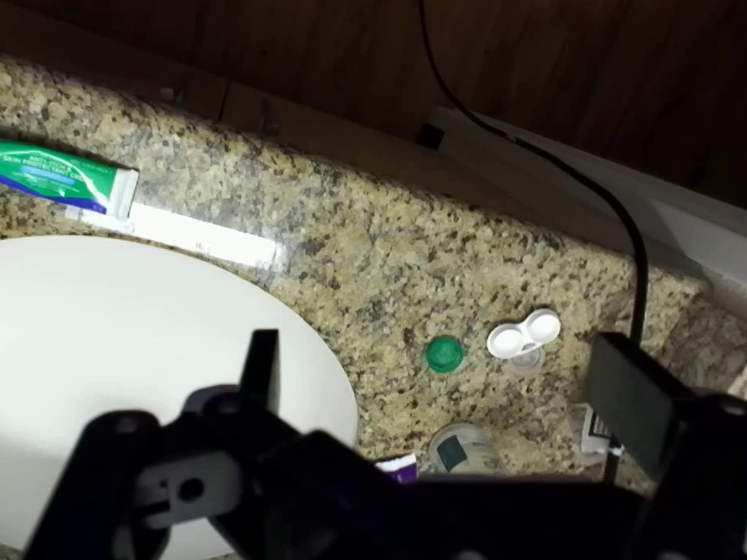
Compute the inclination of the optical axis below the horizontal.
About 64 deg
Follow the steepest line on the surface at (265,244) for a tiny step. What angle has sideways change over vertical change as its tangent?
About 90 deg
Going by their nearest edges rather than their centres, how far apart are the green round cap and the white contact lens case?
About 0.8 in
